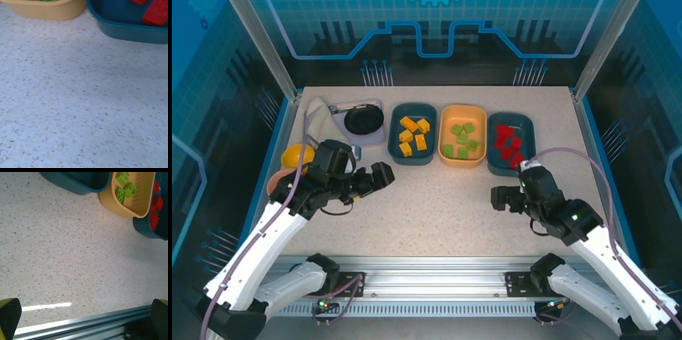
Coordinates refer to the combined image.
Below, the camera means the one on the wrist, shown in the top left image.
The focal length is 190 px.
How much does the wrist need to advance for the fingertips to be even with the red tray at (147,30)? 16.1 cm
Need the left-right offset of the red tray at (147,30) wrt the fingertips. Right: 7.3 cm
vertical gripper-frame offset to the red tray at (147,30)? Up: 2.0 cm
